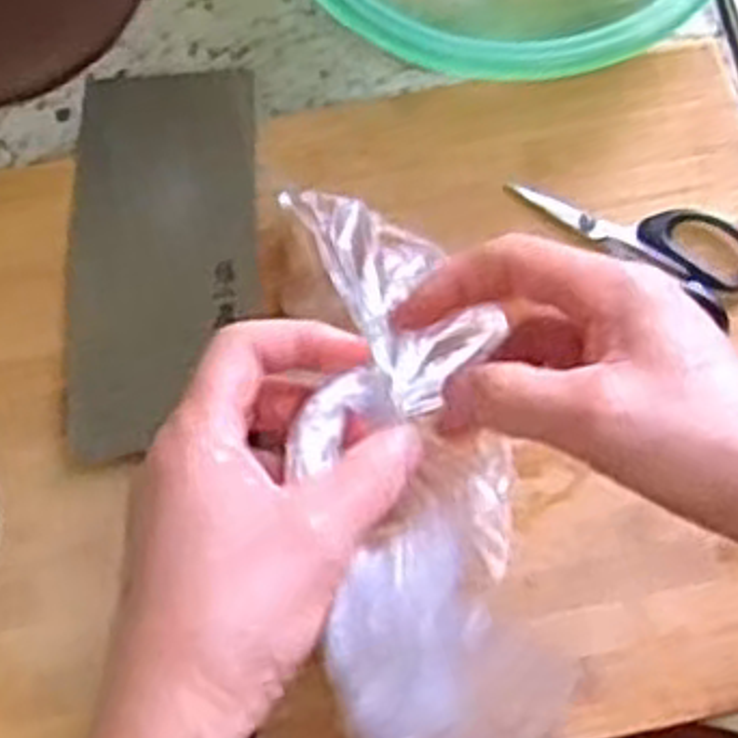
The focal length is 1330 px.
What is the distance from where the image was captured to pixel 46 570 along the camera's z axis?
1.880ft

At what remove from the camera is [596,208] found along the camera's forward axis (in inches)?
23.61

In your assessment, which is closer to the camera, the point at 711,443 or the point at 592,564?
the point at 711,443

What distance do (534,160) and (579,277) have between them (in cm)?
21.3

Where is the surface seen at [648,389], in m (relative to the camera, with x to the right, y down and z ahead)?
(0.081, 0.005, 0.388)

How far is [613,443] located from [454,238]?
217 millimetres

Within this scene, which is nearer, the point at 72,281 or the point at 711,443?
the point at 711,443

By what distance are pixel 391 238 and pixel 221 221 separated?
0.264ft

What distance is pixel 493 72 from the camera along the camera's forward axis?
59.4 centimetres

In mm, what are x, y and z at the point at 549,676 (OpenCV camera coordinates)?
(75, 126, 572)

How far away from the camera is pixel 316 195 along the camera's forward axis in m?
0.570

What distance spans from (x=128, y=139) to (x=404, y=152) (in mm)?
127

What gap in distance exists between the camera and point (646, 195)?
0.601 meters

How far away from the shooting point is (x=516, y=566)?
1.899 ft

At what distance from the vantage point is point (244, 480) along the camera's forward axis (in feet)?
1.272

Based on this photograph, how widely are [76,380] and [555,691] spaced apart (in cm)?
24.1

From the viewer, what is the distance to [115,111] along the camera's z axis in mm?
593

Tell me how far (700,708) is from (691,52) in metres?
0.294

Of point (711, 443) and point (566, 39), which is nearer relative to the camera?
point (711, 443)

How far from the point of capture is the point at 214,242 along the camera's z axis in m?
0.592

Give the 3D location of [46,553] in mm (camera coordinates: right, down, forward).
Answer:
(-136, 77, 575)
